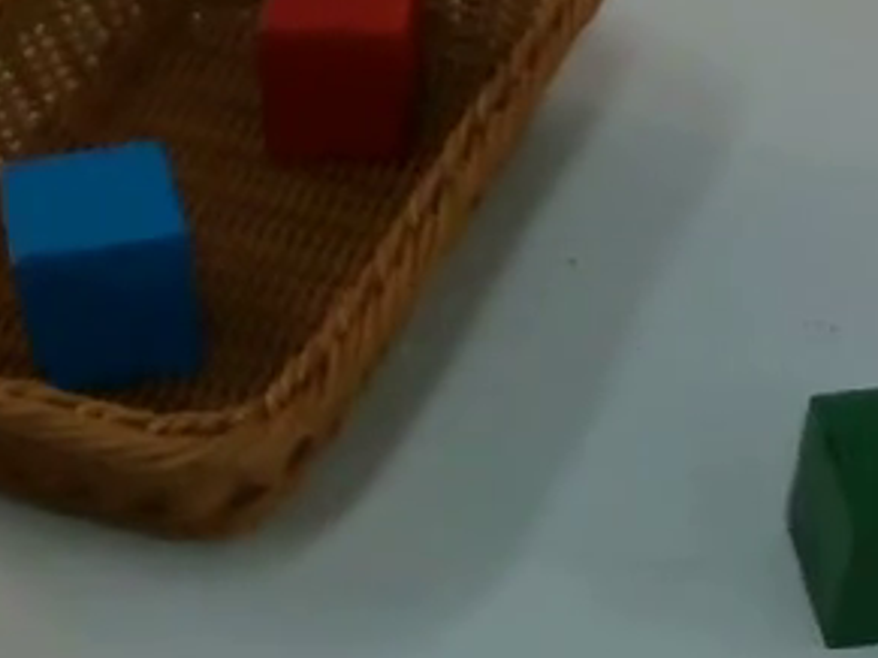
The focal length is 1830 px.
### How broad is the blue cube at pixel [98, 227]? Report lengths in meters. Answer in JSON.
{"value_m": 0.051}

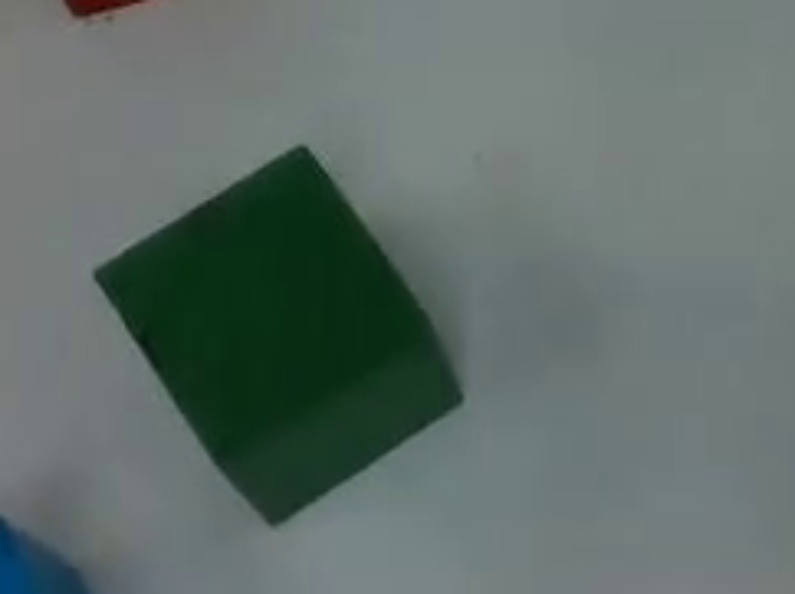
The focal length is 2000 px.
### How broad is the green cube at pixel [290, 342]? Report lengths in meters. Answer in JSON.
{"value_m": 0.048}

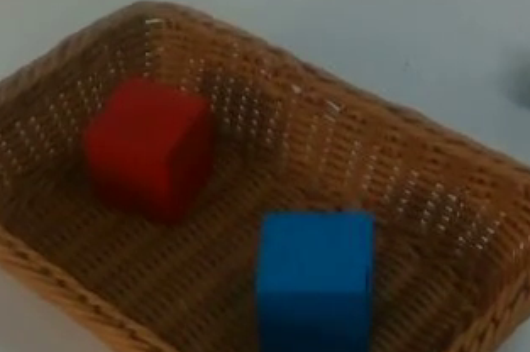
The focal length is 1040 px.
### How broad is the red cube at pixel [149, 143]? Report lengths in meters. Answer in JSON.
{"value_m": 0.073}

